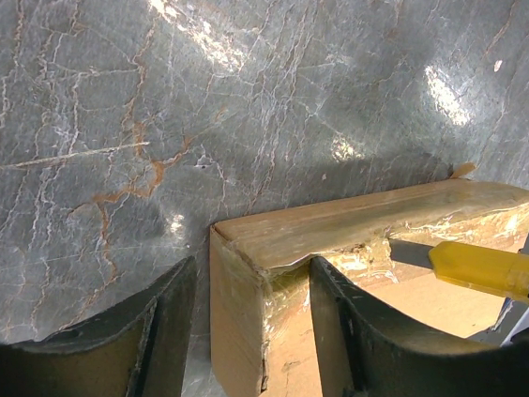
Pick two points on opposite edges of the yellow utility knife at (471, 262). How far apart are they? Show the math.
True size ≈ 1.5 cm
Edges: (467, 287), (475, 245)
Size in pixels = sqrt((475 - 467)^2 + (287 - 245)^2) = 43 px
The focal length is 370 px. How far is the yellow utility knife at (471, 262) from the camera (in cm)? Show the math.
Depth = focal length * true size / size in pixels = 370 * 1.5 / 43 = 12.9 cm
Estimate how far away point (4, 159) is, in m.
0.125
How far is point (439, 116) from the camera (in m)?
0.217
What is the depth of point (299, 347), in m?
0.160
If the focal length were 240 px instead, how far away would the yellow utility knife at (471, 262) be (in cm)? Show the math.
Depth = focal length * true size / size in pixels = 240 * 1.5 / 43 = 8.4 cm
